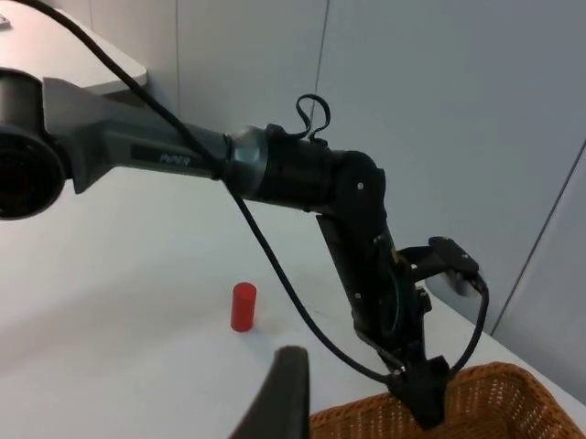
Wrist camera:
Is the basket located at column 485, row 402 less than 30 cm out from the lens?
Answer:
no
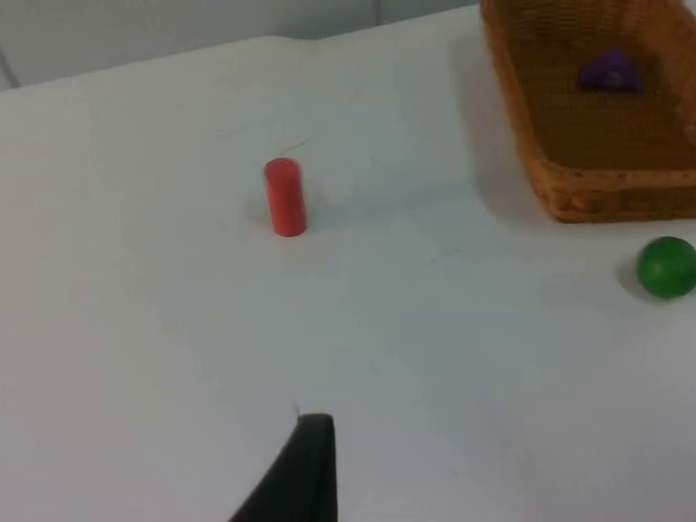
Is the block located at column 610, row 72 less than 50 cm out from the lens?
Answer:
no
